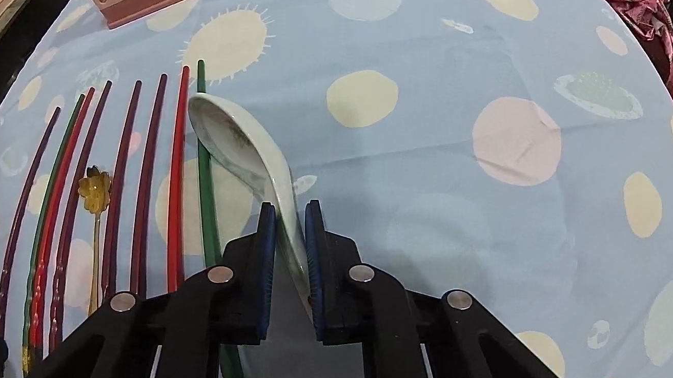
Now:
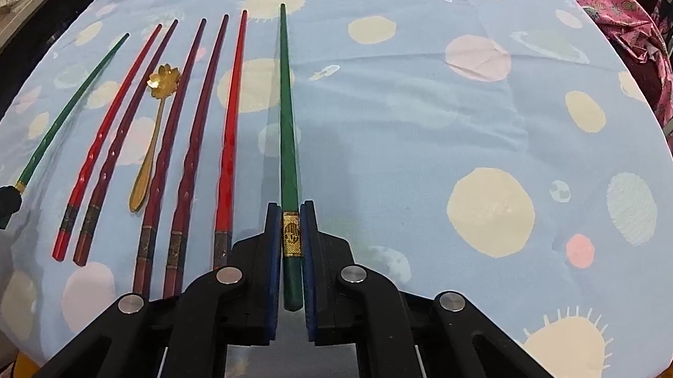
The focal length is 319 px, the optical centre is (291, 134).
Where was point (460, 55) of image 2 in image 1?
[493, 141]
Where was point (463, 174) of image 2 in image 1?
hidden
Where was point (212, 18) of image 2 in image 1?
[148, 79]
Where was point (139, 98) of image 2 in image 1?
[73, 211]
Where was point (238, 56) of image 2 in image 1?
[177, 151]
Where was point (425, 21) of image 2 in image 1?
[440, 77]
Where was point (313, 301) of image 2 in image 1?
on the gripper
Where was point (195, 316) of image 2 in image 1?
on the gripper
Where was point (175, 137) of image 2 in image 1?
[116, 281]
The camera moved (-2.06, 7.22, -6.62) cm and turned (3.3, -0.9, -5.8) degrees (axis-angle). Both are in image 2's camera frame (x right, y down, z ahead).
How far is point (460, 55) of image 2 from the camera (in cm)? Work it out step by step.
In image 1: (493, 141)
Lens distortion: too large to triangulate
Depth by eye: about 18.6 cm
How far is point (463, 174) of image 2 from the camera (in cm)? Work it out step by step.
In image 1: hidden, so can't triangulate
Depth by eye: about 14.1 cm
